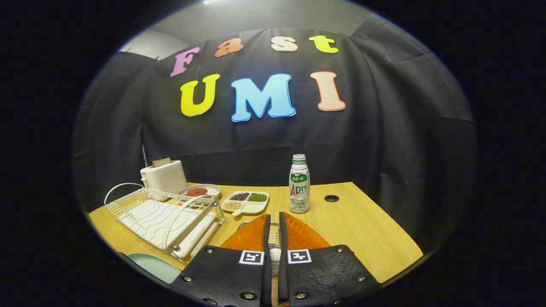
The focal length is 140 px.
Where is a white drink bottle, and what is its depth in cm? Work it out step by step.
Position in the image: (300, 183)
Opposite edges: (288, 183), (310, 183)
Size in pixels = 310 - 288 = 22 px
Real size ≈ 5.8 cm
Distance from the camera = focal length × real size / size in pixels = 140 × 5.8 / 22 = 36.9 cm
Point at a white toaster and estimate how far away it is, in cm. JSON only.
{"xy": [164, 175], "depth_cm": 44.3}
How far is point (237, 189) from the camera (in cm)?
60.2
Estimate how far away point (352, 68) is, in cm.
59.1
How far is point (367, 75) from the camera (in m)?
0.57
